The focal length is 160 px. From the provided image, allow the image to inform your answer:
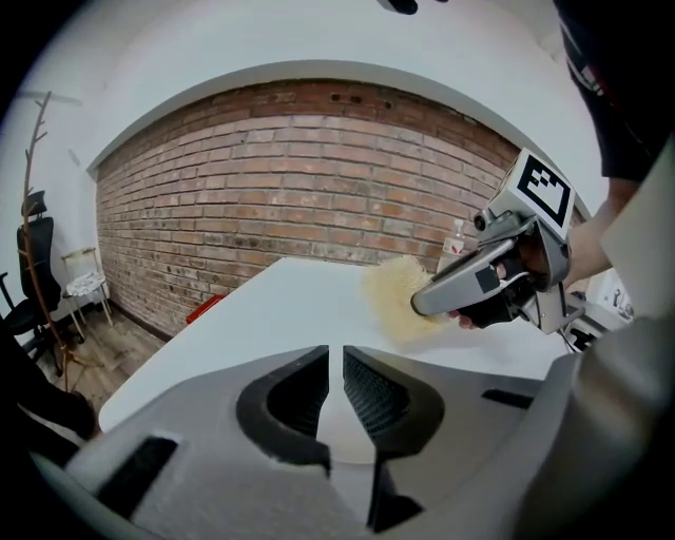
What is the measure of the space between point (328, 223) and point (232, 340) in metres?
0.469

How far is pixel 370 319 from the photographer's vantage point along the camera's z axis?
0.268m

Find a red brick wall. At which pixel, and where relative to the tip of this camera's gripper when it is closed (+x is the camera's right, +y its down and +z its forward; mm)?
(296, 190), offset (-153, -331, 412)

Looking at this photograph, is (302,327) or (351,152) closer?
(302,327)

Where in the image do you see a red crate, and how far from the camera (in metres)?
(203, 308), 0.525 metres

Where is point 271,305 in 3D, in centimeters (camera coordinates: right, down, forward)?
(-11.8, 6.5, 26.6)

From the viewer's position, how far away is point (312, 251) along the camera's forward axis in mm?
582

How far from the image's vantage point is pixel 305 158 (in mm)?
493

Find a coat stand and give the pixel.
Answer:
[29, 198]

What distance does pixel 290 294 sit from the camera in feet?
1.037

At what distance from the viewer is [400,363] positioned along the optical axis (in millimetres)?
79

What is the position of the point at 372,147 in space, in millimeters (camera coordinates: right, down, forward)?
(122, -428, 474)

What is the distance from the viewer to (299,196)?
528 mm

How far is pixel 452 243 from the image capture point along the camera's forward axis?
0.491 m

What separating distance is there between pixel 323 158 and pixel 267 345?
57.7 centimetres

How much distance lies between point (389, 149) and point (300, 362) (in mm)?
652

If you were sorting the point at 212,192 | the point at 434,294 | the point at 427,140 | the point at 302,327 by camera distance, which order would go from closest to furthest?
the point at 434,294, the point at 302,327, the point at 427,140, the point at 212,192

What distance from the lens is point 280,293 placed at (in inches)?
12.30

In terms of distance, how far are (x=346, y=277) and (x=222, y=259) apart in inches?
21.61

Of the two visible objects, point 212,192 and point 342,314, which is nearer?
point 342,314
